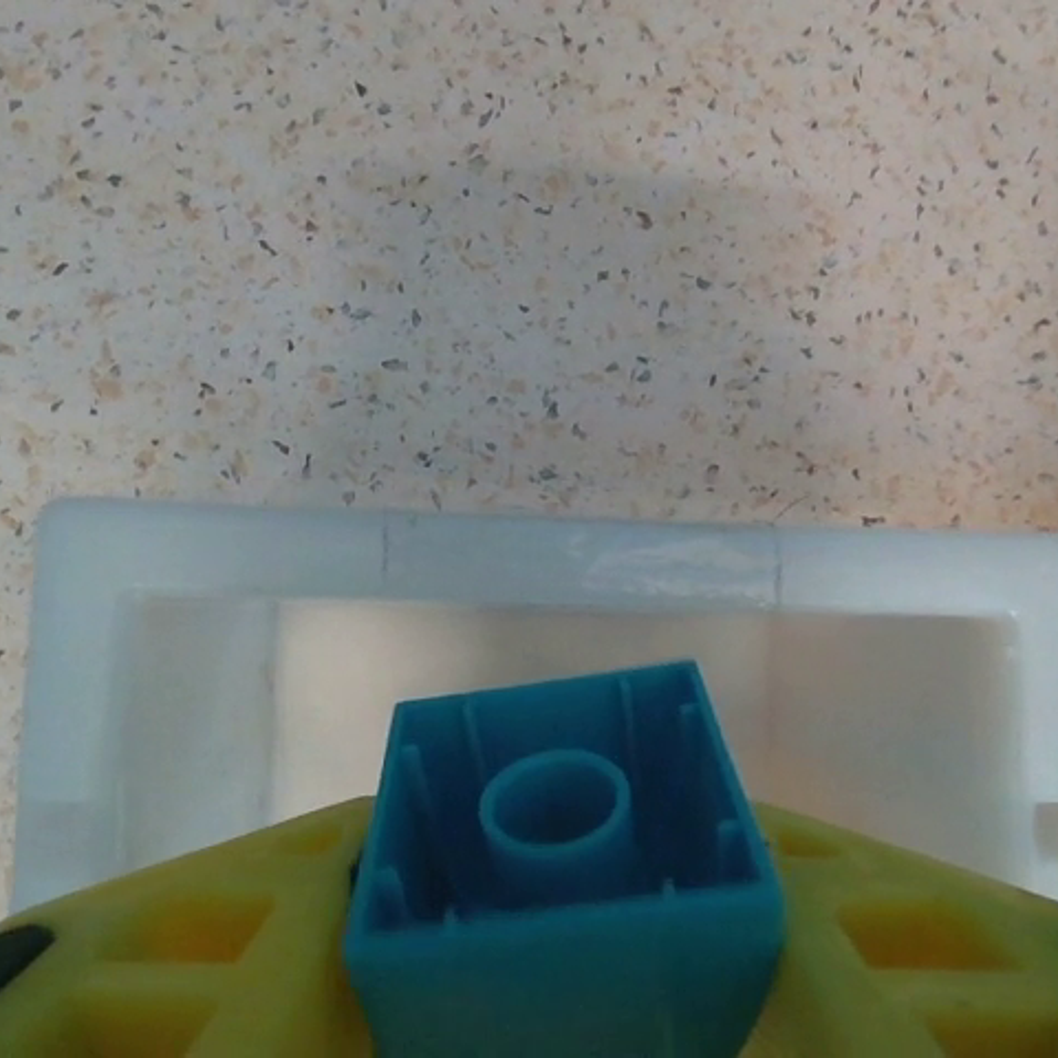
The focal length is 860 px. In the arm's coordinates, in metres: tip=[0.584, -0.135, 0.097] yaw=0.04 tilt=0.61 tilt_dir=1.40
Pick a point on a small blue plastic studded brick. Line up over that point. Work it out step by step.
Small blue plastic studded brick: pixel (565, 882)
Spot straight below the gripper: (556, 843)
Gap right in the image ≈ -0.002 m
Gap up in the image ≈ 0.001 m
Image right, in the arm's axes = (cos(yaw), sin(yaw)) = (cos(0.04), sin(0.04)) = (0.999, 0.040)
Image up, in the arm's axes = (-sin(yaw), cos(yaw)) = (-0.040, 0.999)
Move = gap right × image right + gap up × image up = -0.002 × (0.999, 0.040) + 0.001 × (-0.040, 0.999) = (-0.002, 0.001) m
New position = tip + move = (0.584, -0.135) + (-0.002, 0.001) = (0.582, -0.134) m
Length of the move = √((-0.002)² + 0.001²) = 0.002 m
Lined up before the move (within 0.02 m)? 0.002 < 0.02, so yes
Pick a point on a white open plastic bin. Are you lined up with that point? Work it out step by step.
White open plastic bin: pixel (545, 552)
Spot straight below the gripper: (556, 843)
Gap right in the image ≈ -0.001 m
Gap up in the image ≈ 0.031 m
Image right, in the arm's axes = (cos(yaw), sin(yaw)) = (cos(0.04), sin(0.04)) = (0.999, 0.040)
Image up, in the arm's axes = (-sin(yaw), cos(yaw)) = (-0.040, 0.999)
Move = gap right × image right + gap up × image up = -0.001 × (0.999, 0.040) + 0.031 × (-0.040, 0.999) = (-0.002, 0.031) m
New position = tip + move = (0.584, -0.135) + (-0.002, 0.031) = (0.582, -0.104) m
Length of the move = √((-0.002)² + 0.031²) = 0.031 m
Lined up (within 0.02 m)? 0.031 ≥ 0.02, so no
